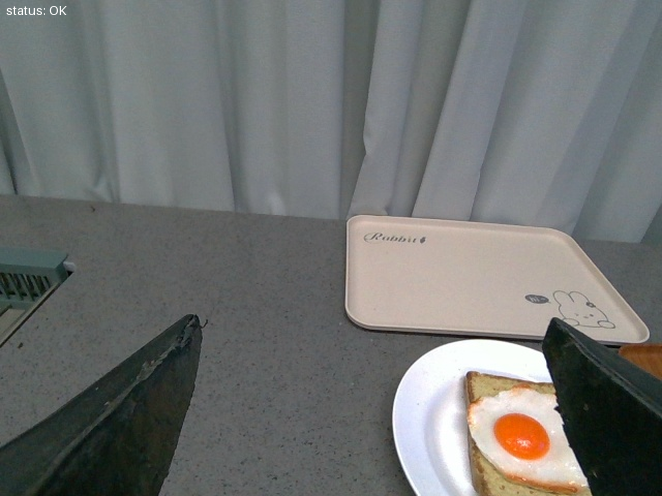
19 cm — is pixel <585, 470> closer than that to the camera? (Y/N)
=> Y
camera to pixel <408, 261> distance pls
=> ~61.4 cm
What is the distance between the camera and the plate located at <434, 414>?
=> ~38.1 cm
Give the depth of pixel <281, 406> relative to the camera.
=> ~39.3 cm
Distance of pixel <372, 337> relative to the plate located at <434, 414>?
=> ~12.1 cm
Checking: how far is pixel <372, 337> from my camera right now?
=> ~47.9 cm
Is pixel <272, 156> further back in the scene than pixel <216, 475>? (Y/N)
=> Y
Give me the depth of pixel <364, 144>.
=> ~62.0 cm
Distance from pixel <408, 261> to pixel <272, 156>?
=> ~26.9 cm
